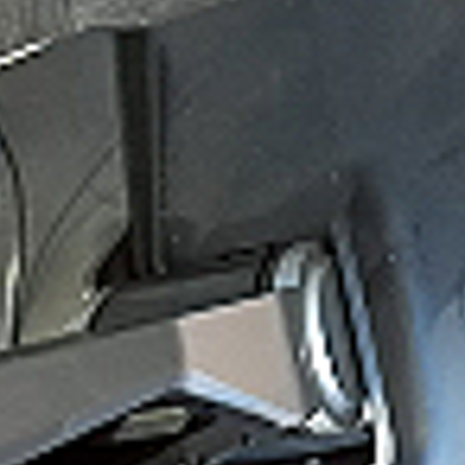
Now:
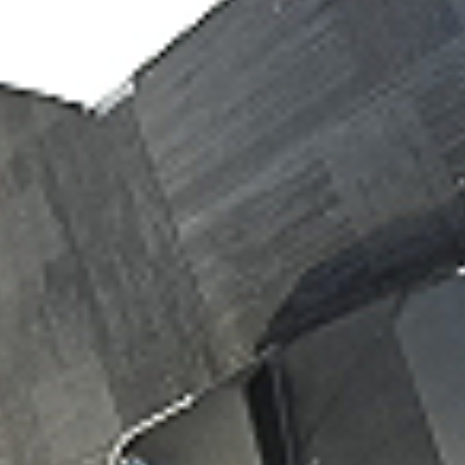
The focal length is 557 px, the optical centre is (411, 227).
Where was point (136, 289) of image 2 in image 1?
out of view
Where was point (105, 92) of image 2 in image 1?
out of view
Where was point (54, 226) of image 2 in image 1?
out of view
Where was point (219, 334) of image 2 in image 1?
hidden
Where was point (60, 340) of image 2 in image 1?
out of view
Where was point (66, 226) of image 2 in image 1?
out of view
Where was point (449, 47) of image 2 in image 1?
out of view
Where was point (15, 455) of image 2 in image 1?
out of view
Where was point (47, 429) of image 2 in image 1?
out of view
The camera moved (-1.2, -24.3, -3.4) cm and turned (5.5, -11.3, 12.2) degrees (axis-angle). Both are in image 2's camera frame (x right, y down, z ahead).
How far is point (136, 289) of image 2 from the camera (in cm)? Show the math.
In image 1: out of view, so can't triangulate
Depth ~ 101.4 cm
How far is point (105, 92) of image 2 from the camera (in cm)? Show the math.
In image 1: out of view, so can't triangulate
Depth ~ 101.9 cm
